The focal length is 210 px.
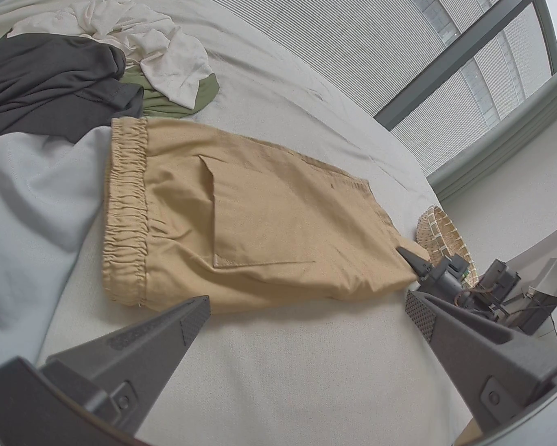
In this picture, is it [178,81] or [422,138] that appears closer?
[178,81]

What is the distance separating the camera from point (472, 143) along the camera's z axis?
117.7 centimetres

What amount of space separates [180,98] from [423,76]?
1474 mm

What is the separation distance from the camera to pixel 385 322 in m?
0.29

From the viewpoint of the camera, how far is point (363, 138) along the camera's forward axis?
2.202 feet

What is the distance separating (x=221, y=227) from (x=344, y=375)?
214mm

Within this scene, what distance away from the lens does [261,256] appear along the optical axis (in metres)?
0.18

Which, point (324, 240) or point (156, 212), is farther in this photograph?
point (324, 240)

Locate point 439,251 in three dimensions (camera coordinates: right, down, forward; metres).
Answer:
(0.364, 0.076, 0.404)

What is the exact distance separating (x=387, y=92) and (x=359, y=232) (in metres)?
1.33

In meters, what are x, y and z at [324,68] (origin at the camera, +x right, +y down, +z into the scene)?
(0.253, -0.892, 1.003)

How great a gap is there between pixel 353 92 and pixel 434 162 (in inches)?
36.59

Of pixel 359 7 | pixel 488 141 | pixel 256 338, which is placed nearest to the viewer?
pixel 256 338

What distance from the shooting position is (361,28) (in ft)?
2.62

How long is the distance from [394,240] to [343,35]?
1174 millimetres

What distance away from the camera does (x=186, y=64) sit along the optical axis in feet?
0.87

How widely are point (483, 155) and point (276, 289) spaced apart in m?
1.97

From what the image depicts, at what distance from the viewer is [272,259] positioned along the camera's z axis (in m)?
0.18

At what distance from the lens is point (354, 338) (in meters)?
0.24

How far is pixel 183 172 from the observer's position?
0.572 feet

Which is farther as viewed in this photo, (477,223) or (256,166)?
(477,223)

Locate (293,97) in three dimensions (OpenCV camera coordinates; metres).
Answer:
(0.034, -0.322, 0.485)

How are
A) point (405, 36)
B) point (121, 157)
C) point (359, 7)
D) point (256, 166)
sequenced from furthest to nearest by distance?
point (405, 36), point (359, 7), point (256, 166), point (121, 157)
